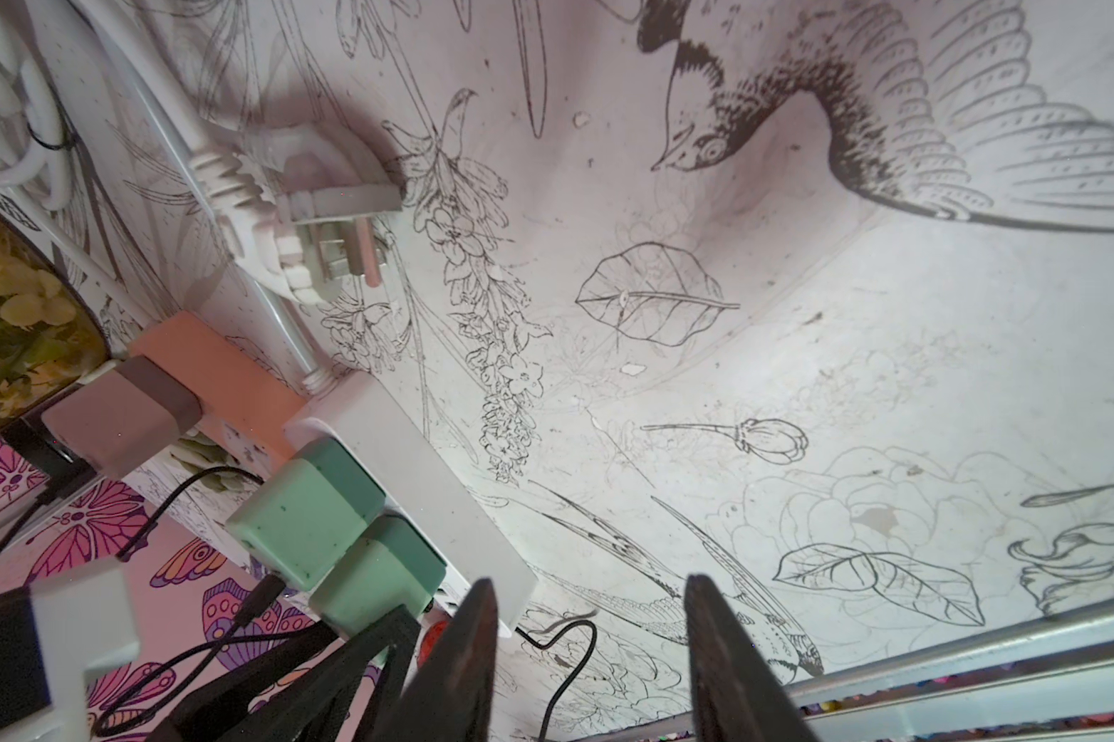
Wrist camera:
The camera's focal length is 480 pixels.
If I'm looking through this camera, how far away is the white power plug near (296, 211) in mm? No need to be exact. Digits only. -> 138
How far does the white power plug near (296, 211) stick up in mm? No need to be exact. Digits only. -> 33
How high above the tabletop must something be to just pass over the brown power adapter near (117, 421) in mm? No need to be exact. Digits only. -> 74
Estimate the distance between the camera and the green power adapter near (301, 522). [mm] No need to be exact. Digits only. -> 191
